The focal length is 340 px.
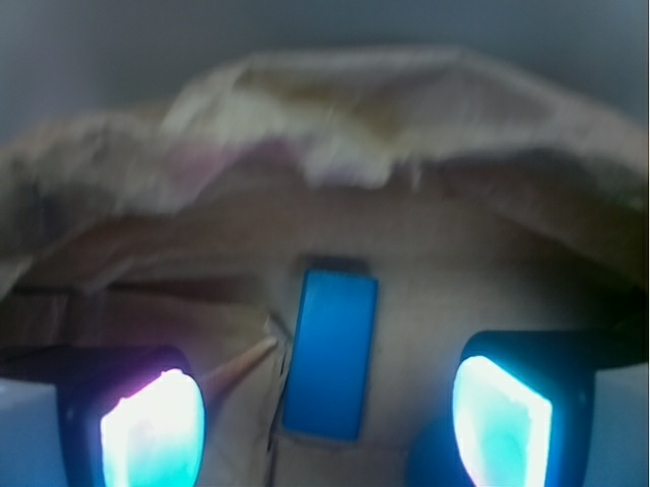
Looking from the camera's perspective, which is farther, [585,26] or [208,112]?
[585,26]

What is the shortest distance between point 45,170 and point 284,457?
5.18 inches

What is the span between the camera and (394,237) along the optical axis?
137mm

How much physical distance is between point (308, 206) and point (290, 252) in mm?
21

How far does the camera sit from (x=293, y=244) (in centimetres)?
14.2

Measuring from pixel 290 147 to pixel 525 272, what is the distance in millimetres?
125

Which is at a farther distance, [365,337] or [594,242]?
[365,337]

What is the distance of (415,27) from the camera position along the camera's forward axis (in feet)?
0.542

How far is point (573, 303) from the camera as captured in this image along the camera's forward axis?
130 mm

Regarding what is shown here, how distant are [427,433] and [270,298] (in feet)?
0.274

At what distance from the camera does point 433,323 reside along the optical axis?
0.450 ft

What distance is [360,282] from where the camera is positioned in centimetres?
13.6

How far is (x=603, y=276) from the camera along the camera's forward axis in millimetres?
129

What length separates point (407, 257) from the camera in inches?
5.49

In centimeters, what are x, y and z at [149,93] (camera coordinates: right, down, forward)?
(-8.6, -8.4, 17.6)

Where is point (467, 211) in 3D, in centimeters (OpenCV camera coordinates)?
(6.2, -1.5, 13.0)

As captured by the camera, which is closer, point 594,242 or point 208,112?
point 208,112

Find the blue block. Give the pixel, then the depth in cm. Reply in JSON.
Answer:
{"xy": [330, 351], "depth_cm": 13.2}
